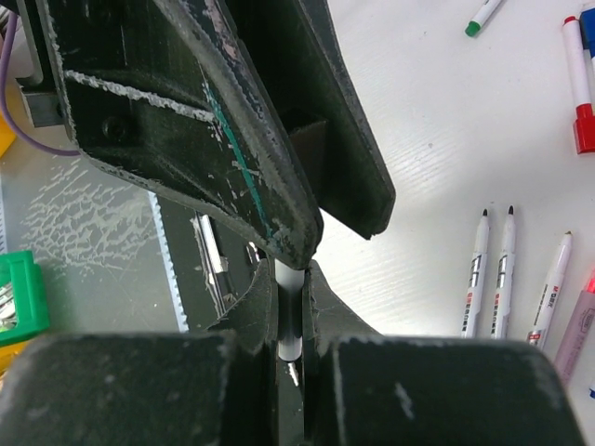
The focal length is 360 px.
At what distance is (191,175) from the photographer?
0.10m

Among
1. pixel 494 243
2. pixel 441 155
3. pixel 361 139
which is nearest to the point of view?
pixel 361 139

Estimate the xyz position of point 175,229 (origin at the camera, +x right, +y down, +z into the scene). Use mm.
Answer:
(-145, 6, 431)

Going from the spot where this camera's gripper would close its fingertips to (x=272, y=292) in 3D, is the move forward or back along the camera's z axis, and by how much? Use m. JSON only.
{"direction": "back", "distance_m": 0.045}

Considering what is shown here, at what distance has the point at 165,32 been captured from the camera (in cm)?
8.2

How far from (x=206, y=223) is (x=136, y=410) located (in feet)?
1.28

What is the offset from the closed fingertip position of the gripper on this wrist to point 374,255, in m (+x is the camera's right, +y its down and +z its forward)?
(0.070, 0.011, 0.172)

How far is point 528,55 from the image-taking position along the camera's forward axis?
285mm

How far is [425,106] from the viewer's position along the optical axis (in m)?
0.32

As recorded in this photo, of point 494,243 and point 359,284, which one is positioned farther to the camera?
point 359,284

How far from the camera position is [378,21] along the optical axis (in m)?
0.35

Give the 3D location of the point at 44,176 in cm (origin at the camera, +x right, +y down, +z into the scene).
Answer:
(-40.9, -7.8, 58.0)

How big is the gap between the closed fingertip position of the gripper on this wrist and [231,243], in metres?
0.25

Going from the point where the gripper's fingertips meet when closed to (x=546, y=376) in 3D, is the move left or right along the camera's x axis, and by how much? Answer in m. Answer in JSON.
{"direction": "right", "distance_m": 0.025}

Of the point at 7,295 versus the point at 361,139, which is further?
the point at 7,295

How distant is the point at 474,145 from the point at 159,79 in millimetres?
272

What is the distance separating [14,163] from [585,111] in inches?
31.23

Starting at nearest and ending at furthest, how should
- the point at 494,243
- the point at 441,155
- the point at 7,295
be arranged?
1. the point at 494,243
2. the point at 441,155
3. the point at 7,295

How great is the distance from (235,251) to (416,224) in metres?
0.19

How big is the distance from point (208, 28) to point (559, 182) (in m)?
0.29

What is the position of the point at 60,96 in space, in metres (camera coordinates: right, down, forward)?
(-0.066, -0.035, 0.099)

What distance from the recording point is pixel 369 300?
0.32 metres

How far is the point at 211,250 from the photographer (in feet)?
1.32

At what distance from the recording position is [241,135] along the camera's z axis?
0.07m

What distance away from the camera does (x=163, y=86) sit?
9.1 cm

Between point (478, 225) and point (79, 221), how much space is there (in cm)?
51.4

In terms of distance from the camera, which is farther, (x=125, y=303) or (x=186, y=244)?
(x=125, y=303)
